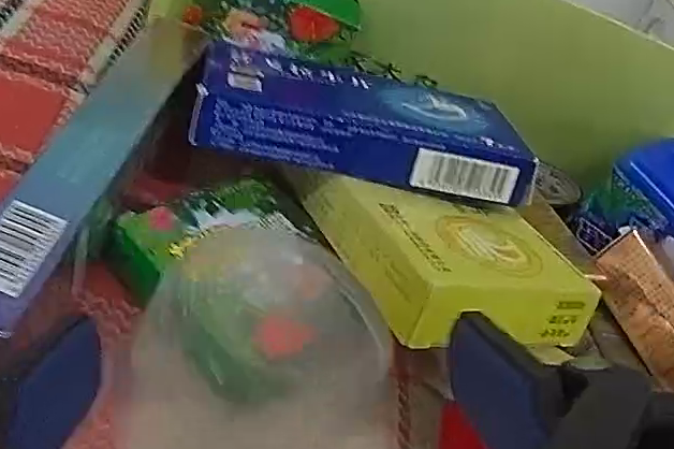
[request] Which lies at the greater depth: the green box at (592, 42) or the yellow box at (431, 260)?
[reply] The green box.
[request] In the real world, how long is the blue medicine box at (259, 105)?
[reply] 110 mm.
